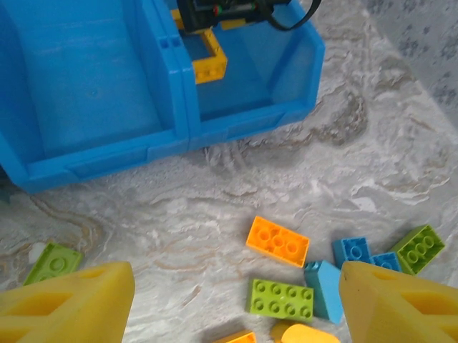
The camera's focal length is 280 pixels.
- Which side of the frame should the loose legos seen at 280,299 be slid toward to align with the gripper?
[A] left
[B] right
- A
- is the orange brick seen at 278,241 on the left or right of the robot's hand in this shot?
[A] left
[B] right
- B
- Image question: is the blue bin seen at 236,121 up or down from the orange brick seen at 278,241?
[A] down
[B] up
- B
- Looking at the photo, should the gripper move up or down to increase its distance from the loose legos seen at 280,299?
[A] up
[B] down
- A
